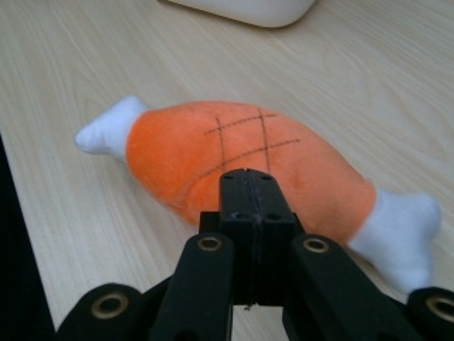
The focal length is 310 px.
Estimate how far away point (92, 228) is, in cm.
18.3
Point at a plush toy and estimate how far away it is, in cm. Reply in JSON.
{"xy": [179, 144], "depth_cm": 14.9}
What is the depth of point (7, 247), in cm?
24.6
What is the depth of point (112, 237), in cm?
17.9
